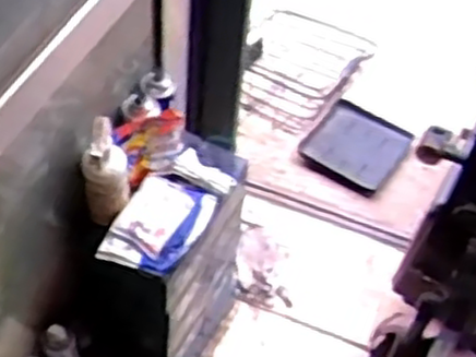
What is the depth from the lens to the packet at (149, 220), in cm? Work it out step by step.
Edge pixels: (191, 185), (129, 269)
Physical span parallel to the image plane: about 16.9 cm
Span in pixels = sqrt((191 - 129)^2 + (269 - 185)^2) = 104 px
Focal length: about 810 px
Depth = focal length * physical span / span in pixels = 810 * 16.9 / 104 = 131.6 cm
